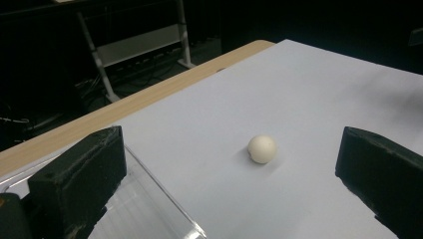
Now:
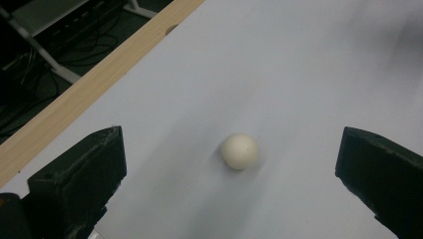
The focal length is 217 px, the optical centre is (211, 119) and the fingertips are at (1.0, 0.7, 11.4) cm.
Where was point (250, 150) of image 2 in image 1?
[271, 146]
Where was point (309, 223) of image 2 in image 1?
[313, 214]
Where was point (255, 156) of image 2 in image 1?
[275, 154]
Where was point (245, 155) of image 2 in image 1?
[267, 149]
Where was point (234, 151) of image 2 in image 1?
[258, 145]
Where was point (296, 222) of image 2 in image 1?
[302, 211]
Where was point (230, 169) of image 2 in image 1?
[254, 163]
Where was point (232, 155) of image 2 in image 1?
[256, 147]
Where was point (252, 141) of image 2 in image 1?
[273, 141]
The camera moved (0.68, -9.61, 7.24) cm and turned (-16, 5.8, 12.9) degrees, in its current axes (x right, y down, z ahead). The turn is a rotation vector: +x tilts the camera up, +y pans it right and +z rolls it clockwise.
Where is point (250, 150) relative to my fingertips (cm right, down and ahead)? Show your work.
Match in image 1: (271, 146)
Lens distortion: small
Corrected for the turn = (271, 146) rotated by (16, -5.8, -12.9) degrees = (246, 74)
Shift in y = 74 - 150 = -76 px
Pixels from centre = 74 - 119 = -45 px
Depth = (focal length × move down - pixels from centre × move ahead) / shift = (217 × (-9.61) - (-45) × 7.24) / (-76) = (-2085.37 - (-325.8)) / (-76) = -1759.57 / (-76) = 23.2 cm
Right of the camera = (x - centre x) × depth / focal length = (250 - 211) × 23.2 / 217 = 4.2 cm
Down from the camera = (y - centre y) × depth / focal length = (150 - 119) × 23.2 / 217 = 3.3 cm
From the fingertips = (right, down, depth) - fingertips = (4.2, 3.3, 23.2) - (1.0, 0.7, 11.4) = (3.2, 2.6, 11.8) cm
Between the fingers? no
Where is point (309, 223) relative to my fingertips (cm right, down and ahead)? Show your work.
Match in image 1: (313, 214)
Lens distortion: small
Corrected for the turn = (313, 214) rotated by (16, -5.8, -12.9) degrees = (292, 126)
Shift in y = 126 - 223 = -97 px
Pixels from centre = 126 - 119 = 7 px
Depth = (focal length × move down - pixels from centre × move ahead) / shift = (217 × (-9.61) - 7 × 7.24) / (-97) = (-2085.37 - 50.68) / (-97) = -2136.05 / (-97) = 22.0 cm
Right of the camera ≈ 10.1 cm
Down from the camera ≈ 10.7 cm
From the fingertips = (right, down, depth) - fingertips = (10.1, 10.7, 22.0) - (1.0, 0.7, 11.4) = (9.1, 10.0, 10.6) cm
Between the fingers? no
